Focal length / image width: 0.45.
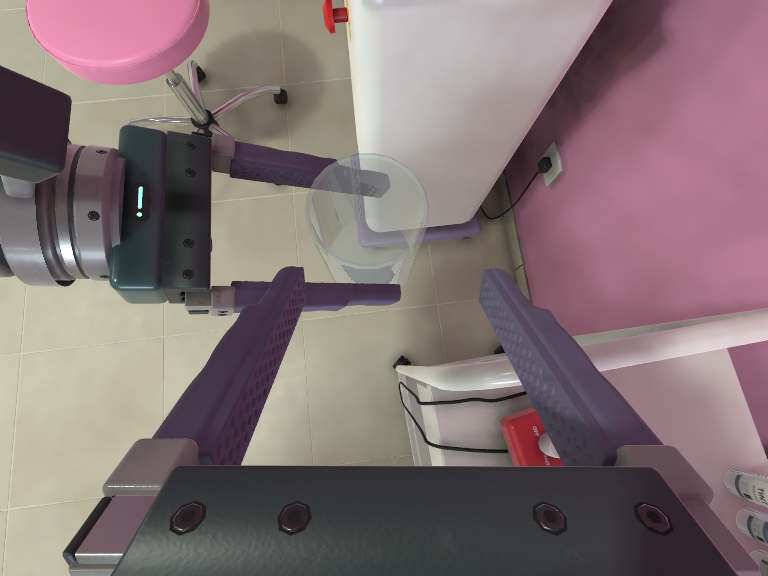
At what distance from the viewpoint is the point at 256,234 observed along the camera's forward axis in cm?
126.0

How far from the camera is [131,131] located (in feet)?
0.563

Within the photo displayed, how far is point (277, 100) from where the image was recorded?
1.335m

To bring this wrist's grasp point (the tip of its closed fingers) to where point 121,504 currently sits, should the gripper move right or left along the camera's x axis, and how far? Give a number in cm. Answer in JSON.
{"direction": "left", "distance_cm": 4.9}

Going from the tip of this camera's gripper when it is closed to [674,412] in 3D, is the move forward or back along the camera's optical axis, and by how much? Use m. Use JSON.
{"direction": "forward", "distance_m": 0.259}

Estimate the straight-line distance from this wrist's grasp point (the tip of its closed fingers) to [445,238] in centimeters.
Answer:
103.1

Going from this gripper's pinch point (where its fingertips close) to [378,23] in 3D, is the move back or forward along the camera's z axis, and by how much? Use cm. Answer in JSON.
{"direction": "forward", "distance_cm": 26.4}

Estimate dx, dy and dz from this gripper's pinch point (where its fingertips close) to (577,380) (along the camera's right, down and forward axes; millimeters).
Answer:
(46, 26, -73)

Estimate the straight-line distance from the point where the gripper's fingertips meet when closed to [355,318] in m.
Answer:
1.047

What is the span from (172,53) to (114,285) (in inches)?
34.86

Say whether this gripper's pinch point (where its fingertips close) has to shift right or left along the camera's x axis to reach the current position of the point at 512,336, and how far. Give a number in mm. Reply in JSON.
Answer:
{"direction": "right", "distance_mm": 40}

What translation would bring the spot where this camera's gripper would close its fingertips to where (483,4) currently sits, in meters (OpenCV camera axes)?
(0.112, -0.330, 0.255)

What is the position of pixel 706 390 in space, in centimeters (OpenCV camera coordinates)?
(38.6, 12.3, 43.3)

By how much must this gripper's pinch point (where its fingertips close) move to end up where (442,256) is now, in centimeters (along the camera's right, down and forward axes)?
(19.8, -10.7, 108.6)

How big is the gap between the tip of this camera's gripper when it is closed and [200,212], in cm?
10.1

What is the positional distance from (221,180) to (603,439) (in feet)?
4.714

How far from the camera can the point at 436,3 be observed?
1.367 feet

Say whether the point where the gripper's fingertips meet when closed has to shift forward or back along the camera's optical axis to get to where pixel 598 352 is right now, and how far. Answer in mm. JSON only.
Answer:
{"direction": "forward", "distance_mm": 113}

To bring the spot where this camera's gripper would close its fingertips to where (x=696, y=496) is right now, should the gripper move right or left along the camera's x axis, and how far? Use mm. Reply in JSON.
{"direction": "right", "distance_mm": 53}

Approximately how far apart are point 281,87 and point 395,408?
124.7 cm
